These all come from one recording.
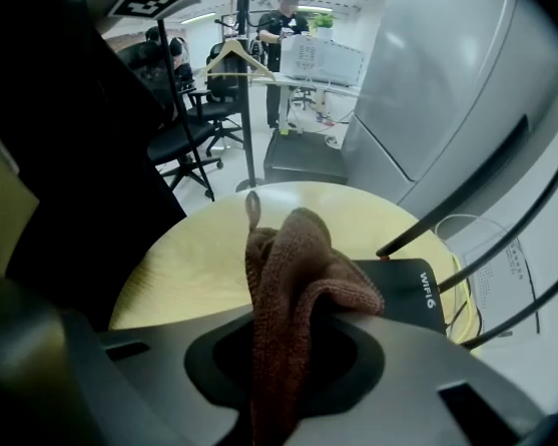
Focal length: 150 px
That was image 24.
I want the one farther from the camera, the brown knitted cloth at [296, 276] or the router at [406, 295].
The router.
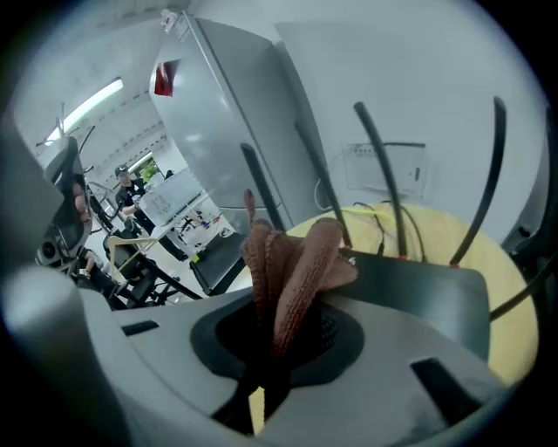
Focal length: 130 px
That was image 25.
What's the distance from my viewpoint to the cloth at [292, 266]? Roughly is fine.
3 in.
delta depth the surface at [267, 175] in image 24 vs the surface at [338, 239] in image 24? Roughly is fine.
18 in.
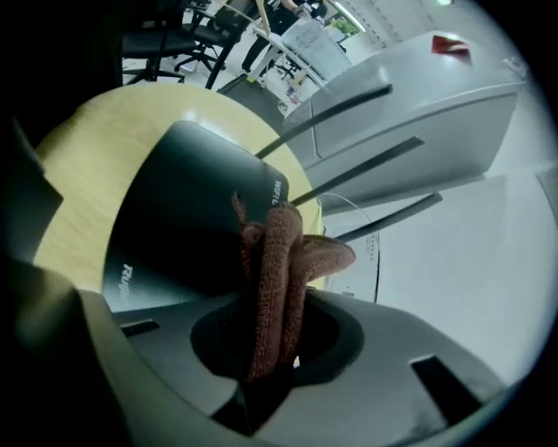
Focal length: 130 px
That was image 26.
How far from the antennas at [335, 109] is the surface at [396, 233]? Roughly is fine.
20 in.
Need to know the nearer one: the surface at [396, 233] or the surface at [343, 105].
The surface at [343, 105].
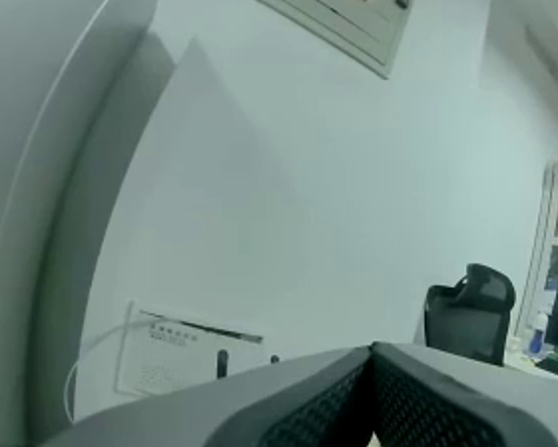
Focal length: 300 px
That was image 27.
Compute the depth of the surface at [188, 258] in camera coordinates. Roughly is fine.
27 in.
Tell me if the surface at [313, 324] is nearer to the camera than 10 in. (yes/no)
No.
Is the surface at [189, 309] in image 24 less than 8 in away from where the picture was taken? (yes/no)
Yes.
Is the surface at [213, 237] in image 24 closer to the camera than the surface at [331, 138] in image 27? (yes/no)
Yes.
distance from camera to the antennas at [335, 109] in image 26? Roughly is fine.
4 in.
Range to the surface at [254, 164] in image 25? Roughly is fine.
5 in.
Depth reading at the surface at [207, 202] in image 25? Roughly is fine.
103 in.
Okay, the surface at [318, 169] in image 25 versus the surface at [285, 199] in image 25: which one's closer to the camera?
The surface at [318, 169] in image 25.
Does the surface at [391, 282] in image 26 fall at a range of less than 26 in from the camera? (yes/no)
Yes.
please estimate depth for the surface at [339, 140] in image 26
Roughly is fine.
15 in.
